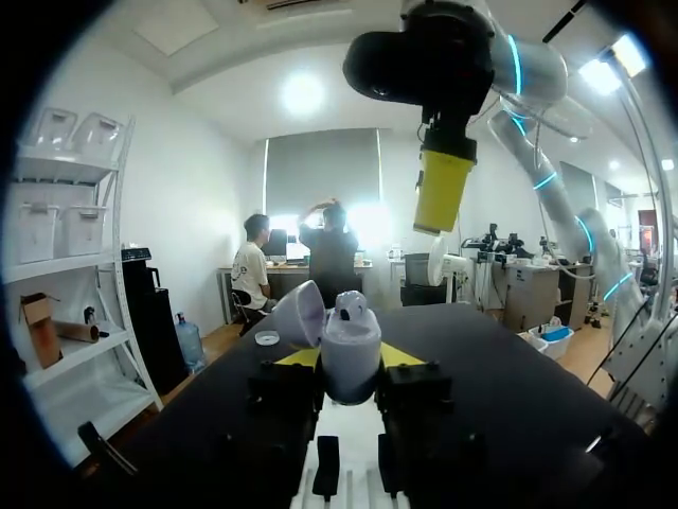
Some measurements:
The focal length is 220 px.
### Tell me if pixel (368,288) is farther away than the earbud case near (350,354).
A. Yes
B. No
A

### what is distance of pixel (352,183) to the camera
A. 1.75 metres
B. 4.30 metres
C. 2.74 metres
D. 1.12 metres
C

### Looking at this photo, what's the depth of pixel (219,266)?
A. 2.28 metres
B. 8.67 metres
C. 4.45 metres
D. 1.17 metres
A

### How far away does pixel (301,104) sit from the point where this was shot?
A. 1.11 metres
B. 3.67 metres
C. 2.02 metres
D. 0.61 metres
C

